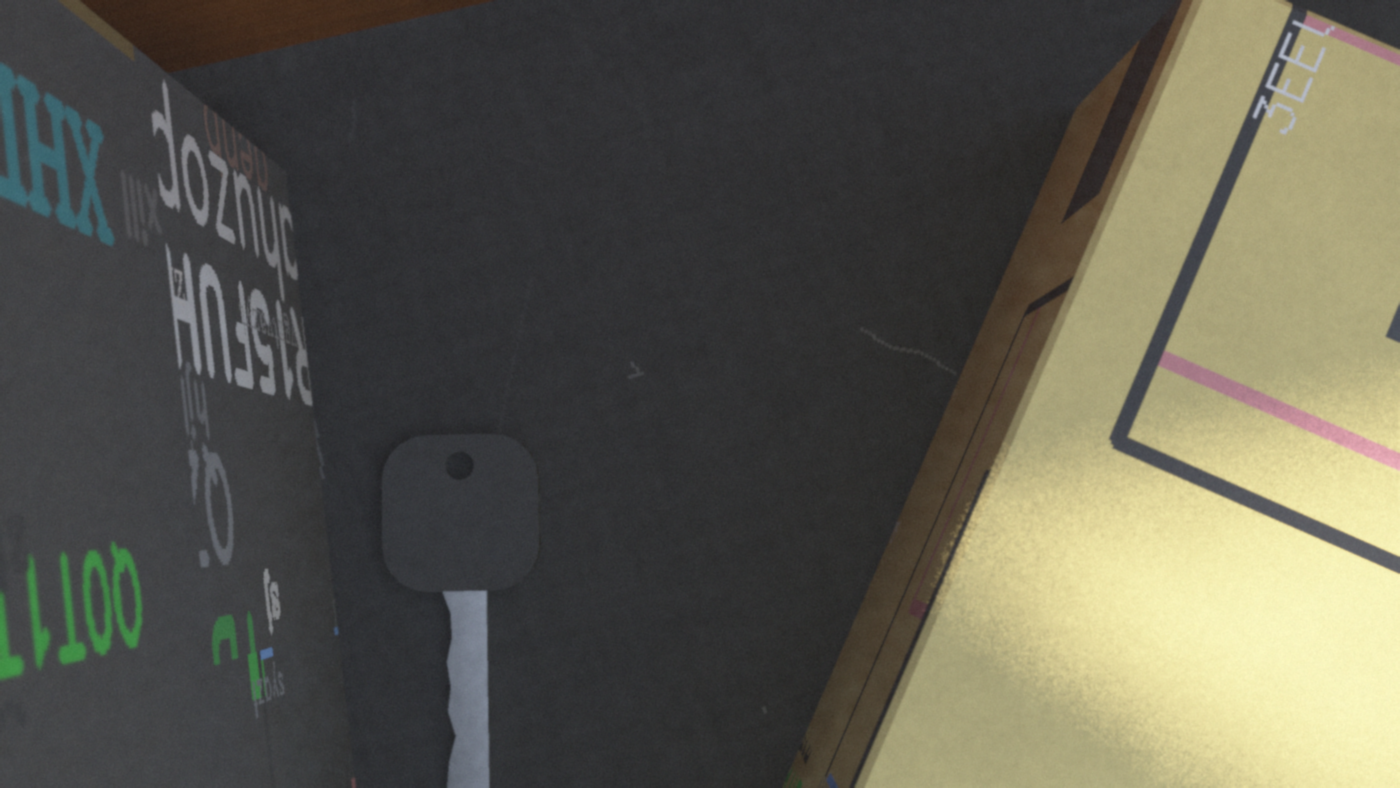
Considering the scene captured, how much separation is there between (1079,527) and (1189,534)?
11mm

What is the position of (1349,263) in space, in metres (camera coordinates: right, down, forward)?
(0.068, -0.014, 0.182)

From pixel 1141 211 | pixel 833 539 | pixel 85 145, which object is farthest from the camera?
pixel 833 539

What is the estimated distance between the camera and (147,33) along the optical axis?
0.232 metres

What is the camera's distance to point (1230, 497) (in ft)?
0.591

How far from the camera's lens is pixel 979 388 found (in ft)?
0.720

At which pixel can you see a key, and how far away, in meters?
(463, 559), 0.242 meters

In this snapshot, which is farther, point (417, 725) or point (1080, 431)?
point (417, 725)

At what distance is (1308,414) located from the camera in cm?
18.1

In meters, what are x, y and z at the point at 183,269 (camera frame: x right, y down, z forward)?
(-0.057, -0.014, 0.189)

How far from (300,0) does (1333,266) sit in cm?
13.7

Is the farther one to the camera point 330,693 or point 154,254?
point 330,693

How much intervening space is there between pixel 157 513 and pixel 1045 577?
0.090 metres

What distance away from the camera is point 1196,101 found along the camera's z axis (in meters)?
0.183

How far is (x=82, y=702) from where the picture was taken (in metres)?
0.143

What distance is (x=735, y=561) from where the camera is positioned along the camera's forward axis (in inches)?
9.66

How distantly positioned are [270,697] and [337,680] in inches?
1.45

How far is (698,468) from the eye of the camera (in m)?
0.246
